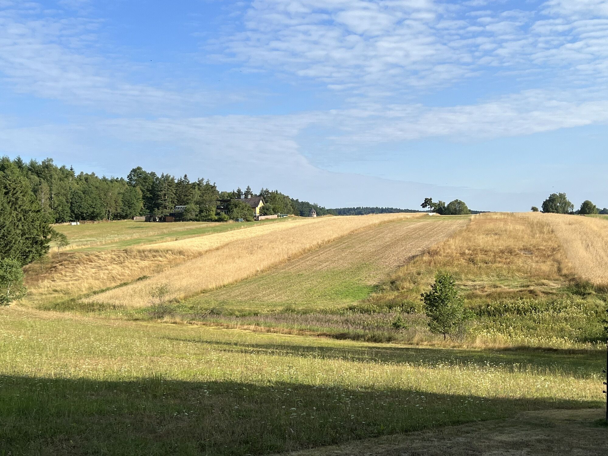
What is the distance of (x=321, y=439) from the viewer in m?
8.32

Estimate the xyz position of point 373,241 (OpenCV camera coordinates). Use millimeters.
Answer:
(9778, 1956, 70375)

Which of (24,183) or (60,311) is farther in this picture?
(24,183)

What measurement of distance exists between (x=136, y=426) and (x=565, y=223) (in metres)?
74.7

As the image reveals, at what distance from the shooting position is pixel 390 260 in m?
56.9

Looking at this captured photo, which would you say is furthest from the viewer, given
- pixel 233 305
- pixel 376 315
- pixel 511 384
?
pixel 233 305

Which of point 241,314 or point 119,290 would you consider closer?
point 241,314

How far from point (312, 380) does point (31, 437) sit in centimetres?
732

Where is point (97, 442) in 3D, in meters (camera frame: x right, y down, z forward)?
(-3.14, 3.25, 7.56)

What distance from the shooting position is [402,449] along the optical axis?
25.8 ft

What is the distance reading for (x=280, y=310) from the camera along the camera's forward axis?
131 ft

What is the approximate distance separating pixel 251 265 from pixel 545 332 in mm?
35139

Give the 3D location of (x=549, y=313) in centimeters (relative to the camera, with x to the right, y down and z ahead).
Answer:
(1675, 585, 3400)

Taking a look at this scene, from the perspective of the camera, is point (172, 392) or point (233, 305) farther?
point (233, 305)

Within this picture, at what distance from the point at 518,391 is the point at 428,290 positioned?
3000 centimetres

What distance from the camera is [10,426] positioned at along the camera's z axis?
26.2 ft

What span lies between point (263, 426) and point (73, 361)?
28.8ft

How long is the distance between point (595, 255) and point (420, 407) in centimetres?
4504

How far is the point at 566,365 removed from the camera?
20.9 meters

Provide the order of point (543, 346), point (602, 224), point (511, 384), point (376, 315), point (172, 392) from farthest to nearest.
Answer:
point (602, 224) → point (376, 315) → point (543, 346) → point (511, 384) → point (172, 392)

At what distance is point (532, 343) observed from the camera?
2689 centimetres

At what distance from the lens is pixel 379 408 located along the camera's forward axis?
10.5 metres

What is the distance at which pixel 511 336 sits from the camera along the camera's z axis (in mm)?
29328
